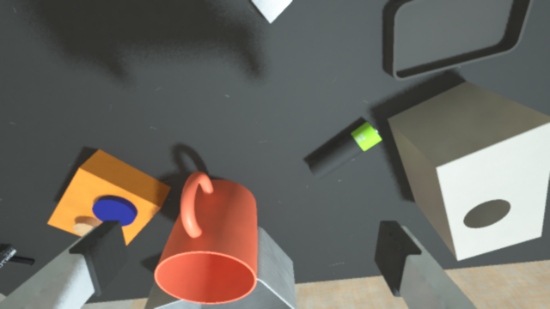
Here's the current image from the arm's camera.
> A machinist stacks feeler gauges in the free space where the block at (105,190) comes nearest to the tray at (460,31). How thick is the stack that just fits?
Approx. 0.24 m.
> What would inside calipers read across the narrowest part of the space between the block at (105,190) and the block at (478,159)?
Approx. 0.24 m.
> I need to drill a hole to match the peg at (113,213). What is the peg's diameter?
Approx. 0.04 m.
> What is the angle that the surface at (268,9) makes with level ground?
Approx. 0°.
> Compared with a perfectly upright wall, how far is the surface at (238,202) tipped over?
Approx. 3°.
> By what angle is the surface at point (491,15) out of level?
Approx. 0°.
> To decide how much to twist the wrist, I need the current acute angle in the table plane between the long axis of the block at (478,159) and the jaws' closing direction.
Approx. 60°.
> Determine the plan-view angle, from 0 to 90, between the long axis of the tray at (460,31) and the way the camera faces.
Approx. 78°.
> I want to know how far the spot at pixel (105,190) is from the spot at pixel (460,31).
Approx. 0.33 m.
